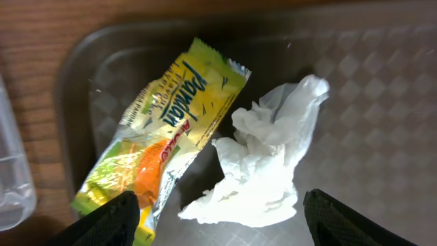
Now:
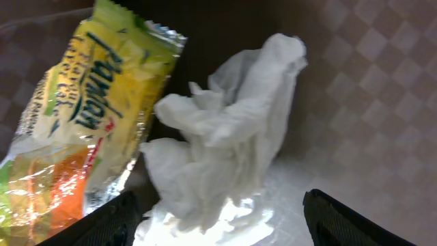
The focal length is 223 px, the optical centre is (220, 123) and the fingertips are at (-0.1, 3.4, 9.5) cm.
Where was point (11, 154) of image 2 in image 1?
[119, 137]
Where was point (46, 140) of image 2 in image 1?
[141, 130]
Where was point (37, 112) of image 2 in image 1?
[137, 110]
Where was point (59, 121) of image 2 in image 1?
[152, 118]
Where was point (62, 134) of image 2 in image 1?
[153, 127]
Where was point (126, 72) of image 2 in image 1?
[208, 90]
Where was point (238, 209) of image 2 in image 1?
[273, 195]
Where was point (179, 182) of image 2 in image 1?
[240, 167]
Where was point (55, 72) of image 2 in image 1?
[156, 84]
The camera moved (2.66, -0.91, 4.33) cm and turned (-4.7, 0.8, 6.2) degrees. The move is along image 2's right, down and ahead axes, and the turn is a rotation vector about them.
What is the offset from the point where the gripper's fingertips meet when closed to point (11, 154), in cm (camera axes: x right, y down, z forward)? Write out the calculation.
Match in image 1: (119, 137)
Lens distortion: small
With the camera's turn undone = (119, 137) rotated by (4.7, -0.8, -6.2) degrees = (117, 130)
Disparity in x = 117 - 11 = 106 px
Pixels from centre = 117 - 220 = -103 px
Depth = (focal length * move right - pixels from centre * move ahead) / disparity = (223 * 2.66 - (-103) * 4.33) / 106 = (593.18 - (-445.99)) / 106 = 1039.17 / 106 = 9.8 cm
Right of the camera = (x - centre x) * depth / focal length = (11 - 220) * 9.8 / 223 = -9.2 cm
Down from the camera = (y - centre y) * depth / focal length = (154 - 123) * 9.8 / 223 = 1.4 cm
Offset = (right, down, depth) - fingertips = (-9.2, 1.4, 9.8) - (-0.1, 3.4, 9.5) = (-9.1, -2.0, 0.3) cm
Would closing now pinch that exact spot? no
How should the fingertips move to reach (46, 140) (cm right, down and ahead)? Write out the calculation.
Match in image 1: (141, 130)
Lens distortion: small
With the camera's turn undone = (141, 130) rotated by (4.7, -0.8, -6.2) degrees = (138, 120)
Disparity in x = 138 - 46 = 92 px
Pixels from centre = 138 - 220 = -82 px
Depth = (focal length * move right - pixels from centre * move ahead) / disparity = (223 * 2.66 - (-82) * 4.33) / 92 = (593.18 - (-355.06)) / 92 = 948.24 / 92 = 10.3 cm
Right of the camera: about -8.2 cm
Down from the camera: about 0.8 cm
Offset = (right, down, depth) - fingertips = (-8.2, 0.8, 10.3) - (-0.1, 3.4, 9.5) = (-8.1, -2.6, 0.8) cm
Would closing now pinch that exact spot? no
